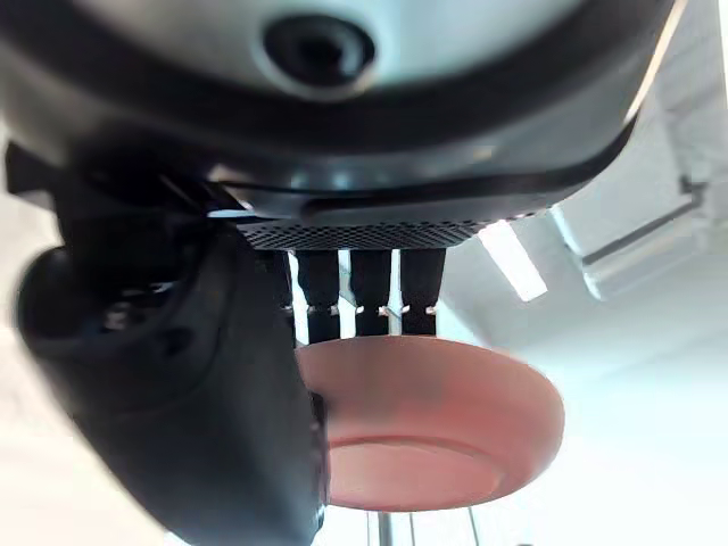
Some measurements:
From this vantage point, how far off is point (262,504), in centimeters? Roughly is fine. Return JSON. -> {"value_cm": 7}
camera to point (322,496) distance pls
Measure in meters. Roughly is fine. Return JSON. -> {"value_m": 0.09}
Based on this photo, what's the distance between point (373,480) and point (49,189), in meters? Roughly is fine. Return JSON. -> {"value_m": 0.14}
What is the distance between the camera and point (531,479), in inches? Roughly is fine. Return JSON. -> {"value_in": 5}
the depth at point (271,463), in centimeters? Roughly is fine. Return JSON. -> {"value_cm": 7}
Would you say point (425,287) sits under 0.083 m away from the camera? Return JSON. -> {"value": false}
